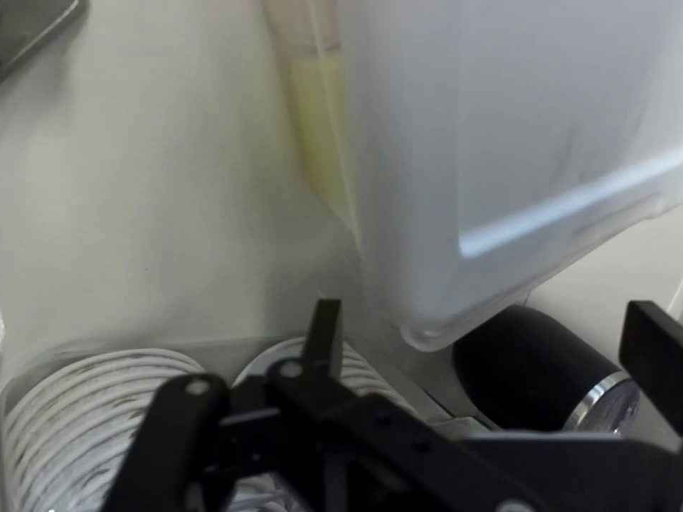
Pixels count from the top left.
Is pixel x=40, y=168 less than 0.5 meters out from the lens? Return JSON.

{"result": true}

Can you see whether pixel x=117, y=281 or pixel x=3, y=118 is farther from the camera? Return JSON.

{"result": "pixel x=117, y=281"}

What's the camera's distance to pixel x=583, y=367 in metres? No need to be exact. Return JSON.

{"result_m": 0.34}

Depth of pixel x=3, y=417 from the viewer in metres? No need to be exact. Return JSON.

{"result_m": 0.23}

is the camera less than 0.34 meters away from pixel x=334, y=324
Return JSON.

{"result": true}

I want to know how far pixel x=334, y=324 is from pixel x=3, y=118. Measure in metres. No need to be exact. Return JSON.

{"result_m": 0.14}

